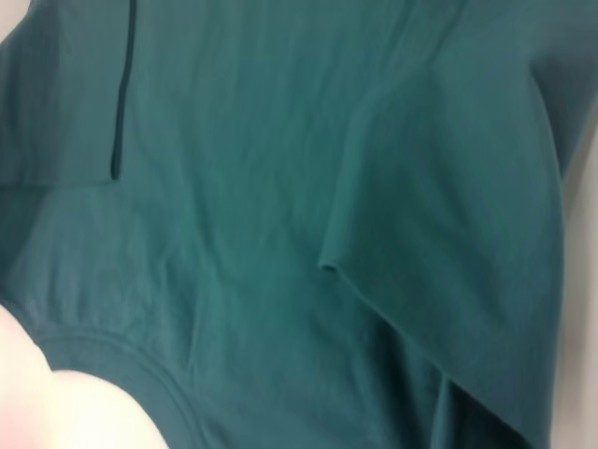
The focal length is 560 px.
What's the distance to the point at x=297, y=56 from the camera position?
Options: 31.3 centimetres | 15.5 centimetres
31.3 centimetres

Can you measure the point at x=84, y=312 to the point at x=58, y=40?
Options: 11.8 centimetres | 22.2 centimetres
22.2 centimetres

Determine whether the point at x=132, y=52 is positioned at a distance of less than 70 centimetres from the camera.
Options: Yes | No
Yes

